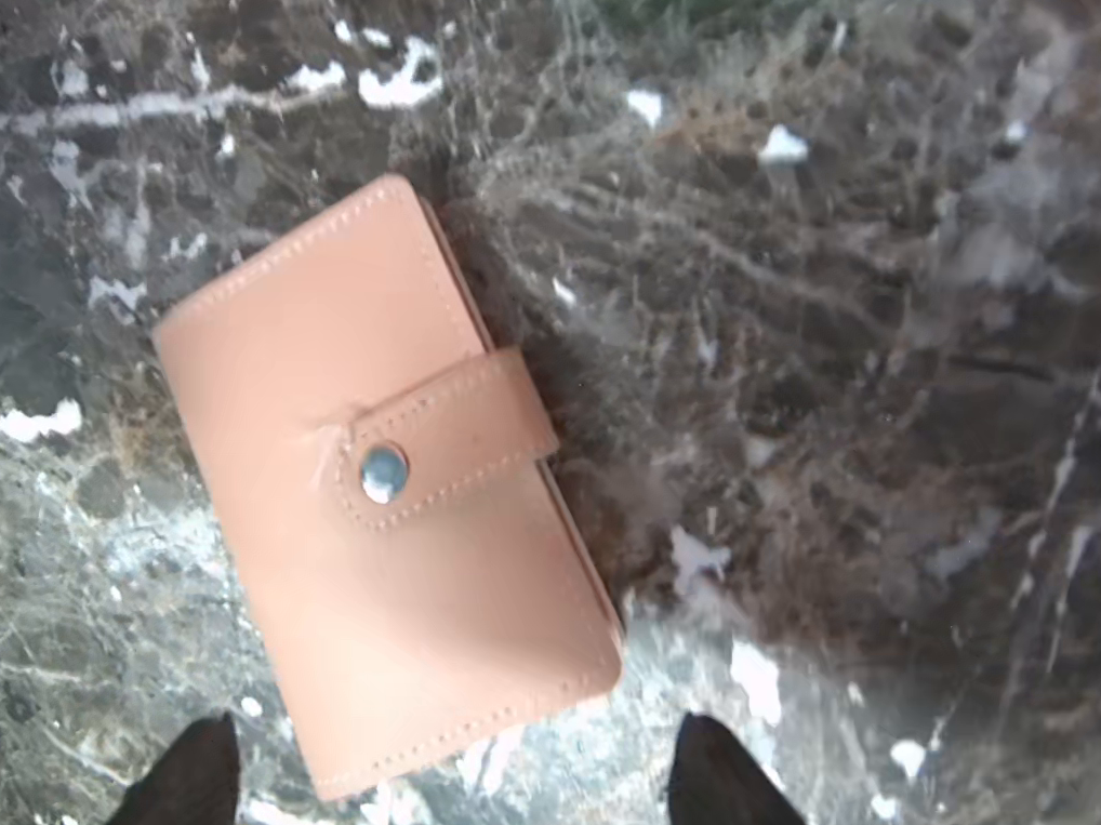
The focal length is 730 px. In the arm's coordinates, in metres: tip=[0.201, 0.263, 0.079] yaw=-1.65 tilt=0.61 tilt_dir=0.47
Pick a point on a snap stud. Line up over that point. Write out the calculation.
Snap stud: pixel (382, 469)
Where the gripper would land: (536, 628)
Error right in the picture ~ -0.029 m
Error up in the picture ~ 0.028 m
Picture right, in the arm's axes = (cos(yaw), sin(yaw)) = (cos(-1.65), sin(-1.65)) = (-0.079, -0.997)
Picture up, in the arm's axes = (-sin(yaw), cos(yaw)) = (0.997, -0.079)
Move = error right * picture right + error up * picture up = -0.029 * (-0.079, -0.997) + 0.028 * (0.997, -0.079) = (0.030, 0.027) m
New position = tip + move = (0.201, 0.263) + (0.030, 0.027) = (0.231, 0.290) m
Length of the move = sqrt(0.030**2 + 0.027**2) = 0.040 m
Lined up before the move (within 0.02 m)? 0.040 >= 0.02, so no
